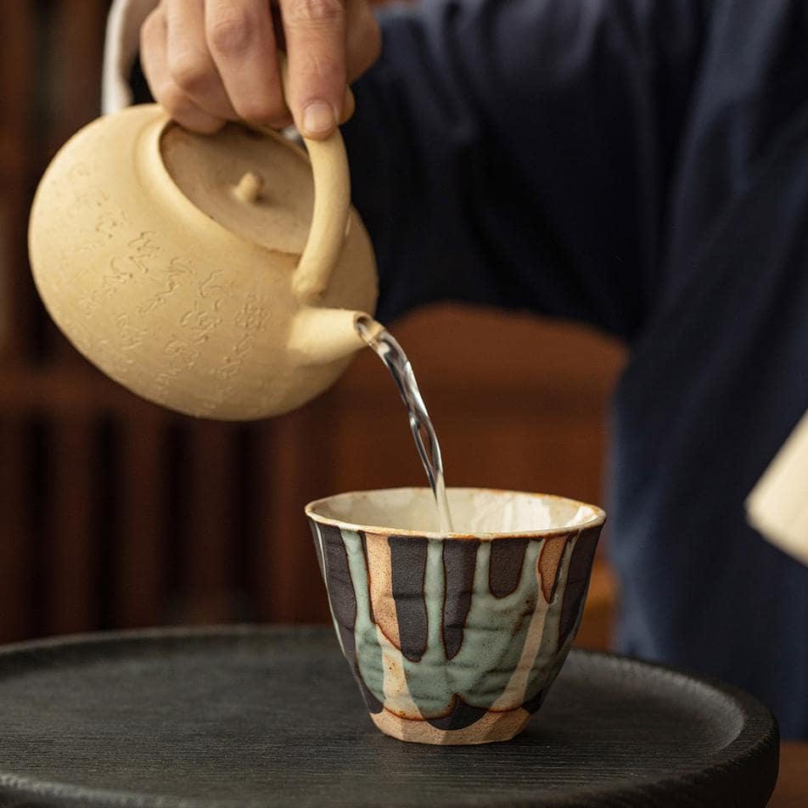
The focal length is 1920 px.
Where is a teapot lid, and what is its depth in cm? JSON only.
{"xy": [244, 182], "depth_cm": 57.7}
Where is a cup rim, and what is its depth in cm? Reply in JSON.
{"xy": [454, 536], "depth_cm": 50.6}
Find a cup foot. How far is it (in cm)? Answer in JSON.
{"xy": [453, 737], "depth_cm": 53.1}
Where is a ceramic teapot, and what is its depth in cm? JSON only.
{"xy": [204, 262], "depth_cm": 55.2}
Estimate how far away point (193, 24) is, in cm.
58.2
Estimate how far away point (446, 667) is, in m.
0.523
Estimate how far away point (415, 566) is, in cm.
51.1
